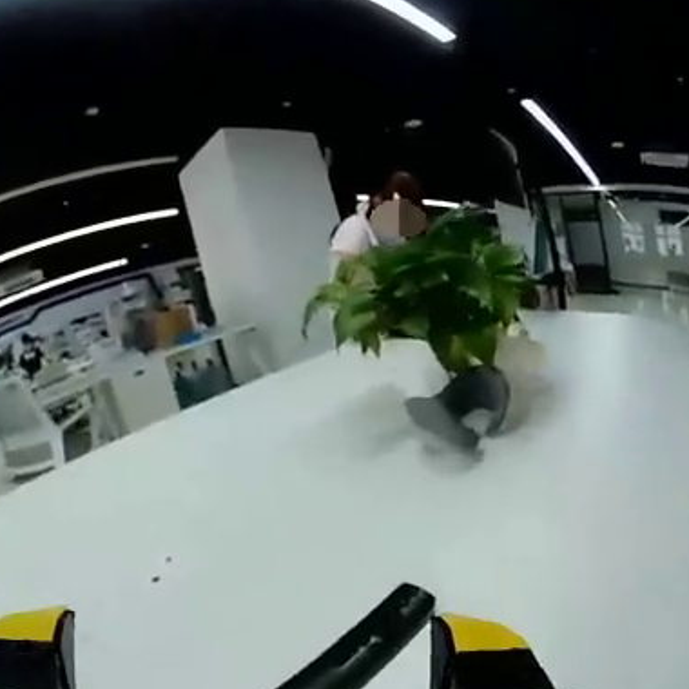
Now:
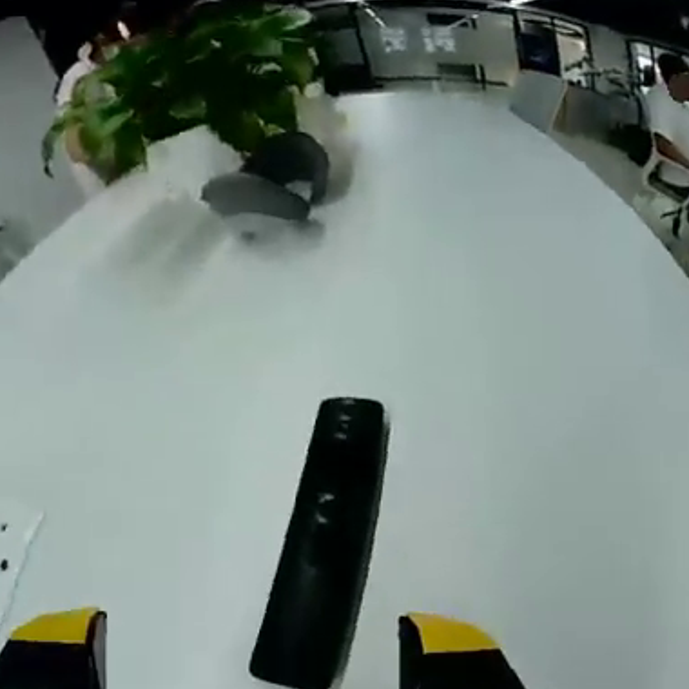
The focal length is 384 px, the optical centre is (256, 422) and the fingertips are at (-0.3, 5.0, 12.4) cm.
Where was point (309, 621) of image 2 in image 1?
out of view
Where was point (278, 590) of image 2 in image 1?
[307, 671]
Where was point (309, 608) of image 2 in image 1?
[318, 688]
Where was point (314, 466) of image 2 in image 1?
[375, 619]
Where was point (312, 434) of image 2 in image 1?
[383, 600]
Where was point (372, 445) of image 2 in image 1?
[416, 622]
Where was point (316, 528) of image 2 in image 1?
[353, 651]
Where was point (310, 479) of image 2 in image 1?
[368, 625]
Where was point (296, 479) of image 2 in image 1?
[355, 622]
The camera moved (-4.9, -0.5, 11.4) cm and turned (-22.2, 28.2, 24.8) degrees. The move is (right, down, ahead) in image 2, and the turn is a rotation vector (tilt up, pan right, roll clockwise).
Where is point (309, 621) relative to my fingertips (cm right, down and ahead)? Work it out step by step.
Same point in image 1: out of view, so can't triangulate
Depth ≈ 15.2 cm
Right of the camera ≈ 2.3 cm
Down from the camera ≈ 8.7 cm
From the fingertips = (right, down, depth) − fingertips = (2.3, 8.7, 15.2) − (-0.3, 5.0, 12.4) = (2.6, 3.7, 2.8) cm
Between the fingers? no
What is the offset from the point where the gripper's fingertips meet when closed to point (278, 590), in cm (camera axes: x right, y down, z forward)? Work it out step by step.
Same point in image 1: (307, 671)
Lens distortion: too large to triangulate
Depth ≈ 16.5 cm
Right of the camera ≈ 1.0 cm
Down from the camera ≈ 7.7 cm
From the fingertips = (right, down, depth) − fingertips = (1.0, 7.7, 16.5) − (-0.3, 5.0, 12.4) = (1.3, 2.7, 4.1) cm
Between the fingers? no
